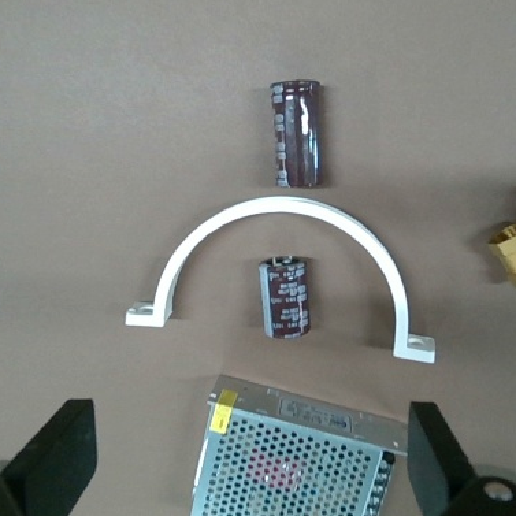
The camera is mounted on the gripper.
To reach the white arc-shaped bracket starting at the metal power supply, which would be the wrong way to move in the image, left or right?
right

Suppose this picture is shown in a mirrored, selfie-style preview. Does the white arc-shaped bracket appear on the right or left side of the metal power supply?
right

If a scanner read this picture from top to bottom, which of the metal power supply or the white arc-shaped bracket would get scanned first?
the white arc-shaped bracket

